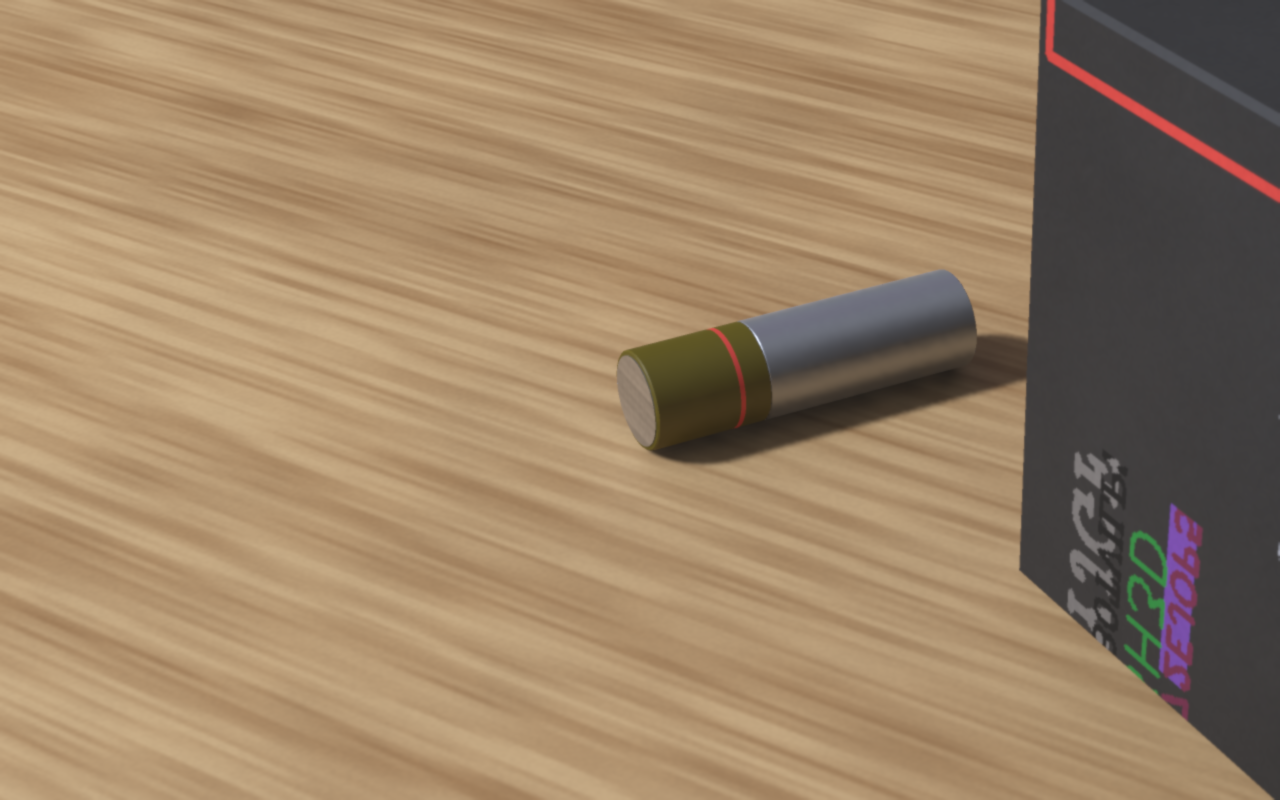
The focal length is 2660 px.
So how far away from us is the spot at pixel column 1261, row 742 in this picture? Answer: ~0.30 m
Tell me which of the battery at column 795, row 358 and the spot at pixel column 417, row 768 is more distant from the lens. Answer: the battery at column 795, row 358
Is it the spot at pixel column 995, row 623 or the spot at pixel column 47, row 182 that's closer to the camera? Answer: the spot at pixel column 995, row 623
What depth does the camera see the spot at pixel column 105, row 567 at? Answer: ~0.35 m
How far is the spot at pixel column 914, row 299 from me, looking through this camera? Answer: ~0.37 m
